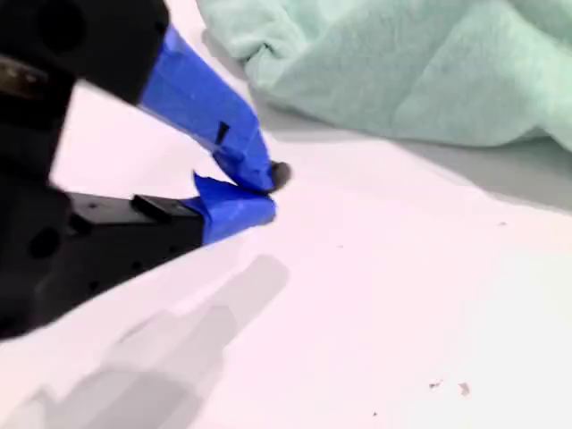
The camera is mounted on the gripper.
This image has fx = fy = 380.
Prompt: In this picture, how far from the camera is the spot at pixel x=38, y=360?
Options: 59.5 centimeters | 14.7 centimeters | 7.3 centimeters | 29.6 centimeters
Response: 14.7 centimeters

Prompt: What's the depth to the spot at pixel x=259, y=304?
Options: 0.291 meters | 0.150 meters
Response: 0.150 meters

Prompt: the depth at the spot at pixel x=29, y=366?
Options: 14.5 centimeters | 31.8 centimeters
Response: 14.5 centimeters

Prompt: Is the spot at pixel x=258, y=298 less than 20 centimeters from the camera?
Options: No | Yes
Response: Yes

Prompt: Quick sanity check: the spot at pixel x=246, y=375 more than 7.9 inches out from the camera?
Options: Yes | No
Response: No

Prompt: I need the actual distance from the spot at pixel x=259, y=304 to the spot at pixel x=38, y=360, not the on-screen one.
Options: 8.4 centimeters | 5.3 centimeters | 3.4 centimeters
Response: 8.4 centimeters

